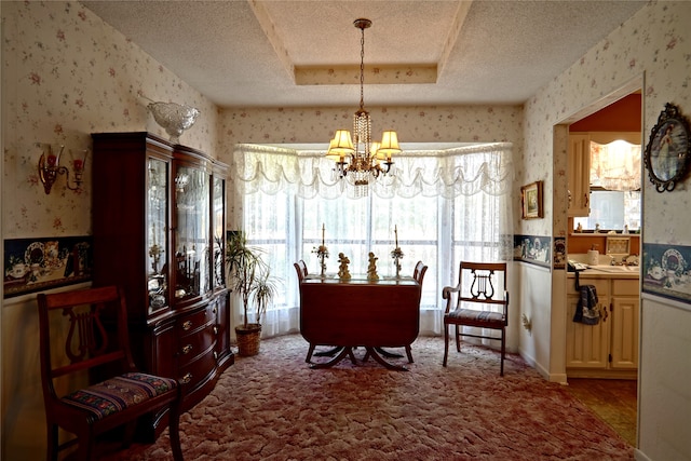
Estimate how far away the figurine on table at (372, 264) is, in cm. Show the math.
Endpoints: (372, 251), (372, 281)
Real span ≈ 27.4 cm
Span in pixels = 281 - 251 = 30 px
Focal length ≈ 400 px
Distance from the camera = focal length · real span / span in pixels = 400 · 27.4 / 30 = 365.3 cm
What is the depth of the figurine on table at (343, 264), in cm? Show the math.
Endpoints: (343, 253), (343, 279)
Real span ≈ 24.0 cm
Span in pixels = 279 - 253 = 26 px
Distance from the camera = focal length · real span / span in pixels = 400 · 24.0 / 26 = 369.2 cm
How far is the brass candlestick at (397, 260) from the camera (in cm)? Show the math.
Endpoints: (393, 248), (400, 276)
Real span ≈ 27.9 cm
Span in pixels = √((400 - 393)² + (276 - 248)²) = 29 px
Distance from the camera = focal length · real span / span in pixels = 400 · 27.9 / 29 = 384.8 cm
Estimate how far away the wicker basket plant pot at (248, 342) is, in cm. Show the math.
Endpoints: (248, 323), (248, 357)
Real span ≈ 32.3 cm
Span in pixels = 357 - 323 = 34 px
Distance from the camera = focal length · real span / span in pixels = 400 · 32.3 / 34 = 380.0 cm
